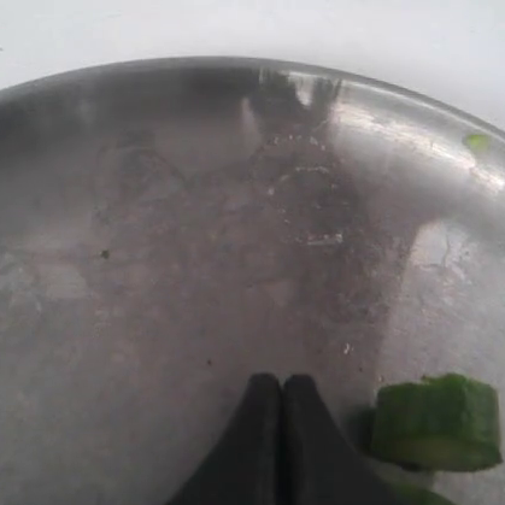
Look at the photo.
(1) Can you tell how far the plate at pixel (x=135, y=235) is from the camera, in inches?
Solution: Maybe 5.7 inches.
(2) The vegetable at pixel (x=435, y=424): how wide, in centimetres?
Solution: Close to 2.6 centimetres.
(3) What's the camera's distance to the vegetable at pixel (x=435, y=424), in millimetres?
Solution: 120 millimetres from the camera.
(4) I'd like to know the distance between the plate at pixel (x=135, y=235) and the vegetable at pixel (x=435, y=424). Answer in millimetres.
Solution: Straight line: 81 millimetres.
